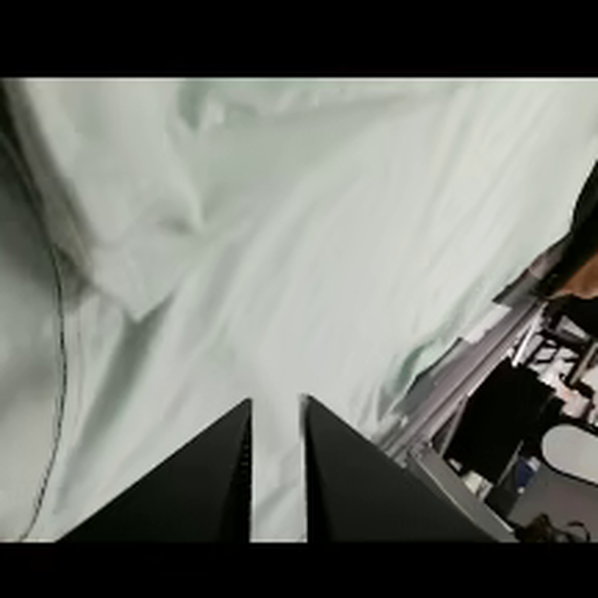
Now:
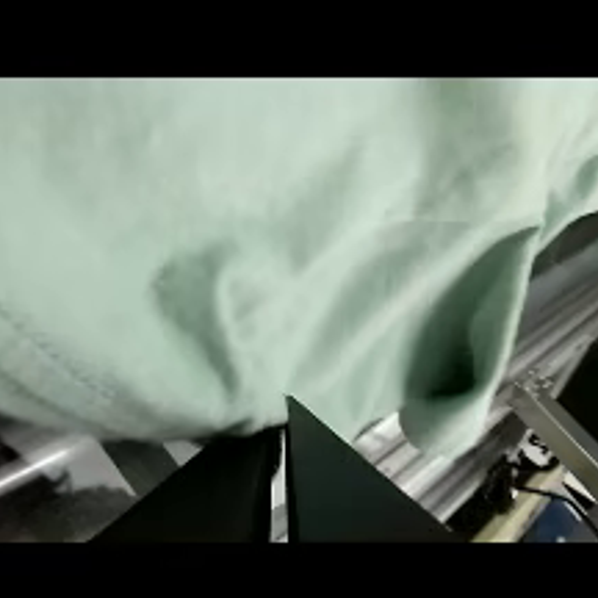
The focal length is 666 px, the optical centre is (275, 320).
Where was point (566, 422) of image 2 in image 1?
[442, 475]
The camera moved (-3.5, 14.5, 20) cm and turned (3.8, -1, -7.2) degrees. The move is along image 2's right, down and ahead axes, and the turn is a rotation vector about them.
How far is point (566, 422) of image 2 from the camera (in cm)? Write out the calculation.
Match in image 1: (442, 475)
Lens distortion: small
With the camera's turn undone = (442, 475) rotated by (-3.8, 1, 7.2) degrees = (434, 544)
Shift in x = 434 - 566 = -132 px
Pixels from centre = 434 - 275 = 159 px
Depth = (focal length * move right - pixels from centre * move ahead) / shift = (666 * (-3.5) - 159 * 20) / (-132) = (-2331 - 3180) / (-132) = -5511 / (-132) = 41.8 cm
